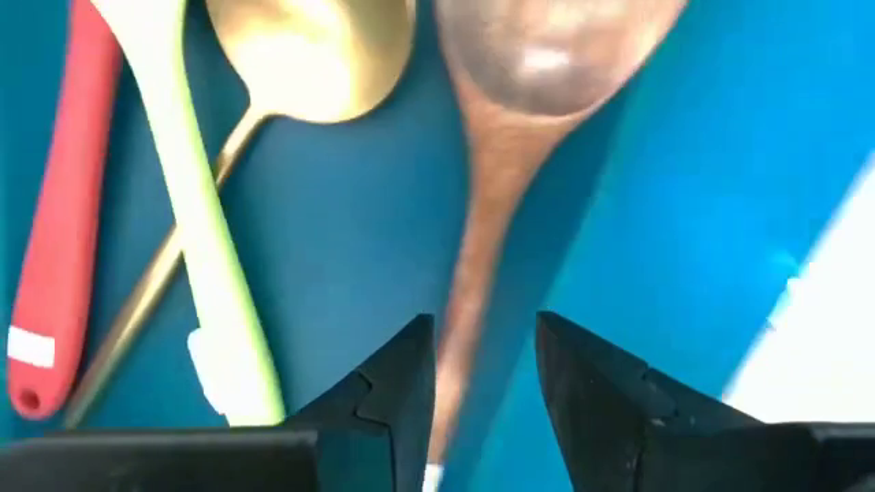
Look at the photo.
Which way do you tap the light green utensil at (x=192, y=219), right or left in this view, to open the gap between it and the wooden spoon at (x=527, y=123)?
a. right b. left
Answer: b.
Which is nearer the left edge of the frame, the wooden spoon at (x=527, y=123) or the light green utensil at (x=192, y=219)?
a. the wooden spoon b. the light green utensil
Answer: b.
If the red utensil at (x=62, y=205) switched sides relative to the gripper, would it end up on the camera's right?
a. yes b. no
Answer: a.
If you scatter-plot the objects' pixel coordinates on matplotlib's default y-up axes without inverting them, which of the gold spoon at (x=294, y=69) or the red utensil at (x=62, y=205) is plotted lower?
a. the gold spoon b. the red utensil
Answer: a.
